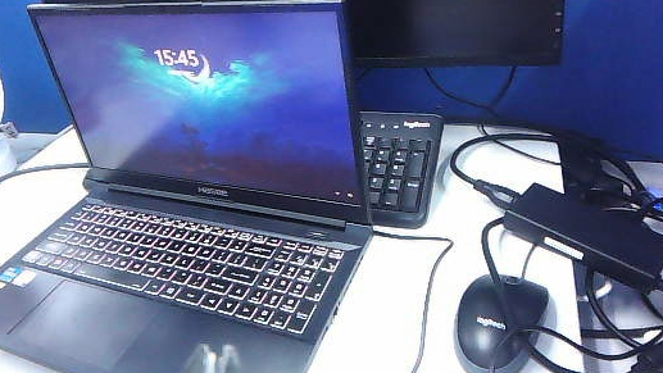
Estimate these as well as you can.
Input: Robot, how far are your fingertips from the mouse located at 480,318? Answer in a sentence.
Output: From the fingertips, the distance to the mouse located at 480,318 comes to 39.6 cm.
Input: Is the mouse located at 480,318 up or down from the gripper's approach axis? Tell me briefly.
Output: It's down.
